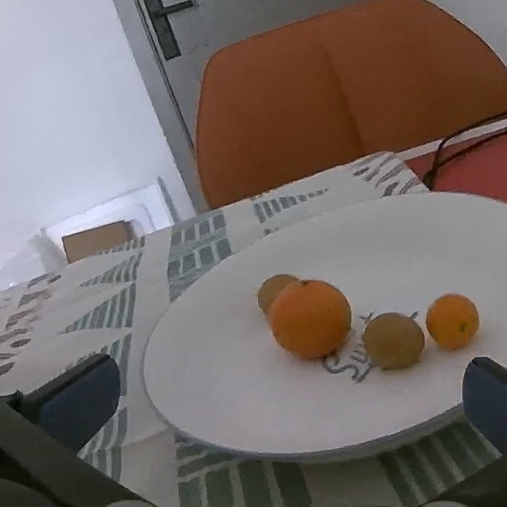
In image coordinates where x increases rightward, what sign, positive or negative, does the horizontal displacement from the orange at (310, 315) to the similar brown round fruit at (395, 341) have?
positive

If I drag the orange at (310, 315) straight toward the similar brown round fruit at (395, 341), which way does it move in the image, right or left?
right

